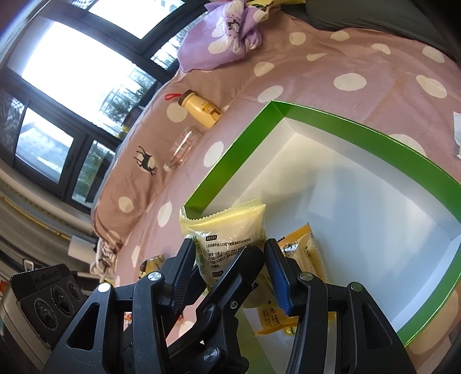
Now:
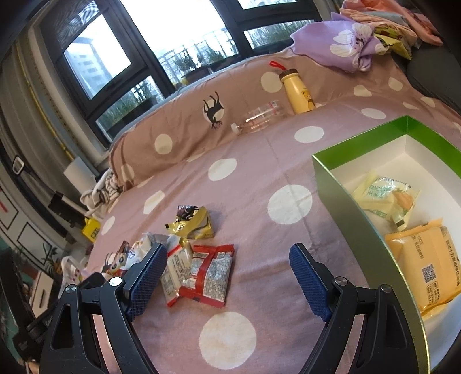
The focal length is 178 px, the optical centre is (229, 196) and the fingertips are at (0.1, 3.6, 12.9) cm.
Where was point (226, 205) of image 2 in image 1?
[171, 246]
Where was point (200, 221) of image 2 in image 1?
[153, 269]
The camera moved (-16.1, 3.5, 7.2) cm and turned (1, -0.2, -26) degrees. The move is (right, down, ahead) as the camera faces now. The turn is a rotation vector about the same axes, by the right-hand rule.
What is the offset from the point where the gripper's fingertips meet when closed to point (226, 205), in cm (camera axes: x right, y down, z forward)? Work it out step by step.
In image 1: (171, 246)
Lens distortion: too large to triangulate
Depth: about 30.0 cm
Right of the camera = (x - centre x) * depth / focal length = (226 - 229) * 30.0 / 178 = -0.5 cm
Down from the camera = (y - centre y) * depth / focal length = (205 - 196) * 30.0 / 178 = 1.5 cm
From the fingertips = (right, down, depth) - fingertips = (-0.5, 1.5, 30.0) - (0.1, 3.6, 12.9) = (-0.6, -2.1, 17.1) cm
If I closed now, would that point be between the fingertips? no
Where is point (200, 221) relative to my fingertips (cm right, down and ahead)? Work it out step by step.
In image 1: (153, 269)
Lens distortion: too large to triangulate
Depth: about 23.7 cm
Right of the camera = (x - centre x) * depth / focal length = (200 - 229) * 23.7 / 178 = -3.9 cm
Down from the camera = (y - centre y) * depth / focal length = (221 - 196) * 23.7 / 178 = 3.3 cm
From the fingertips = (right, down, depth) - fingertips = (-3.9, 3.3, 23.7) - (0.1, 3.6, 12.9) = (-4.0, -0.3, 10.8) cm
If I closed now, would that point be between the fingertips? no
